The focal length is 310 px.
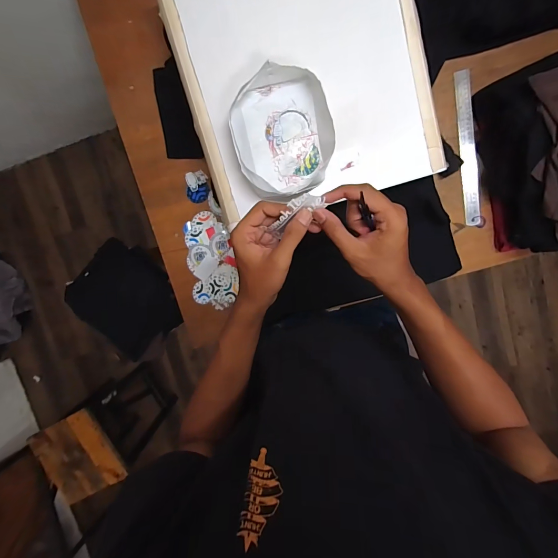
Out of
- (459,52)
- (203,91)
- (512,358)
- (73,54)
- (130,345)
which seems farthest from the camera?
(512,358)

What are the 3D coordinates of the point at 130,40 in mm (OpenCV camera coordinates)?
(-337, -539, 684)

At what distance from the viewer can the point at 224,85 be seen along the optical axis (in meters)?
0.520

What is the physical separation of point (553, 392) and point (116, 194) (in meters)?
2.412

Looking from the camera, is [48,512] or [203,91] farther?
[48,512]

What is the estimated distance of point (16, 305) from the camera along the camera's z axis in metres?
1.503

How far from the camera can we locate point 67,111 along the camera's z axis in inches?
57.09

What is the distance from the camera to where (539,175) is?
576 mm

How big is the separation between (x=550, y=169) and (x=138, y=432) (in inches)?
66.01

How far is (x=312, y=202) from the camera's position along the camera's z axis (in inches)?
13.09

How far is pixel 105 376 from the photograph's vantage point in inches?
62.00

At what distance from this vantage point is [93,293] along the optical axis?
98.8 cm

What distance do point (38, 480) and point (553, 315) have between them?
2.502 m

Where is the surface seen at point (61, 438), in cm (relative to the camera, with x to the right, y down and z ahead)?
(-76.8, 56.2, 104.5)

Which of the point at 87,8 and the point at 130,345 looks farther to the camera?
the point at 130,345

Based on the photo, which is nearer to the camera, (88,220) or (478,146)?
(478,146)

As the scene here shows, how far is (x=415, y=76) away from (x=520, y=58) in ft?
1.142

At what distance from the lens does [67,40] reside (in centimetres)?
133.6

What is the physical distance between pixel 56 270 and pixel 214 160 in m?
1.448

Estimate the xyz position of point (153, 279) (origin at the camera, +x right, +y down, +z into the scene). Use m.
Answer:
(-0.422, 0.002, 1.011)

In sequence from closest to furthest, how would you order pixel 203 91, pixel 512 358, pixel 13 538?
pixel 203 91, pixel 13 538, pixel 512 358

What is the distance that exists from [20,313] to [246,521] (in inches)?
72.61

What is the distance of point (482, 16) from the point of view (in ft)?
1.952
